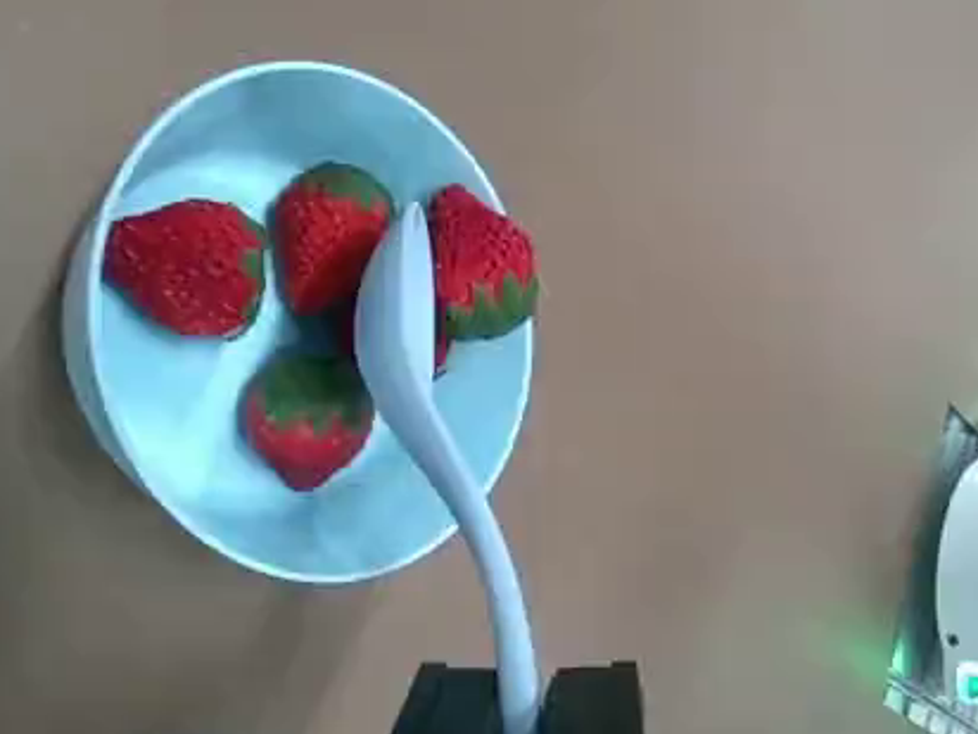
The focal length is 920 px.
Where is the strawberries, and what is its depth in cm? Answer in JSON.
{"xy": [191, 267], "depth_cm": 20.6}
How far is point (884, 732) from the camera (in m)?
0.55
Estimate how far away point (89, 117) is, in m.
0.21
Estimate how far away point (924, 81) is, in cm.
54.8
